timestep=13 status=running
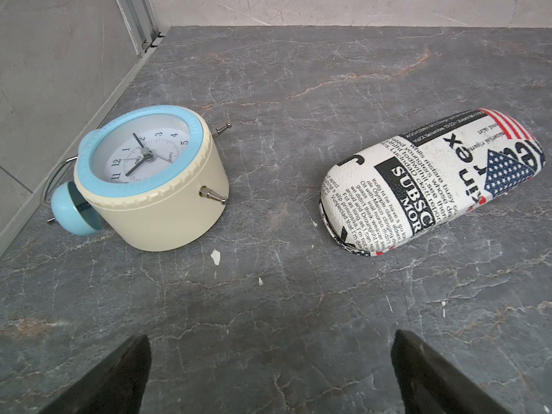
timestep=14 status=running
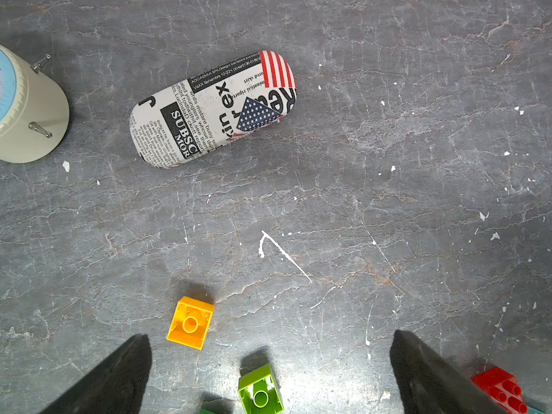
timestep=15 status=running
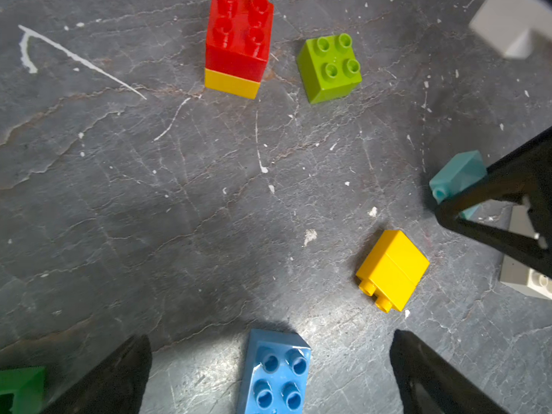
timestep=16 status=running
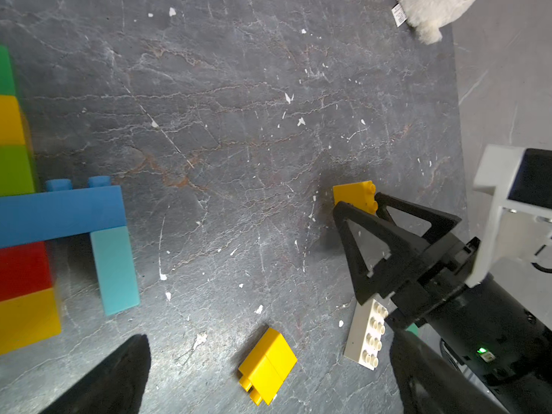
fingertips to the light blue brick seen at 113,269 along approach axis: 0.034 m
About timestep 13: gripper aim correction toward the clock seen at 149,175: 0.072 m to the left, then 0.037 m up
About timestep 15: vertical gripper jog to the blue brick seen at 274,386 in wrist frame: 0.049 m down
